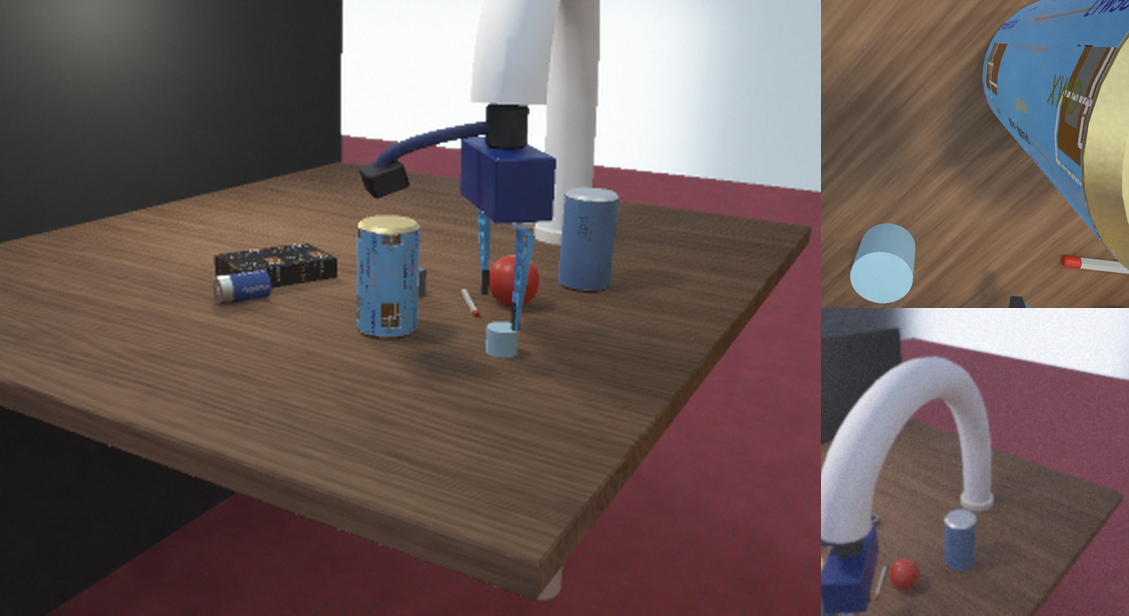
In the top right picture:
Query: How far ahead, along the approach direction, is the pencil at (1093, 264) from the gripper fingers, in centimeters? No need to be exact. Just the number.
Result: 4
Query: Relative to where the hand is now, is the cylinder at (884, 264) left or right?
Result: left
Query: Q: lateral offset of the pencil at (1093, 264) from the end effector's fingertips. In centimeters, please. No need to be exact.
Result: 11 to the right
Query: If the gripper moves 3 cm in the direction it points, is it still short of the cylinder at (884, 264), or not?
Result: no
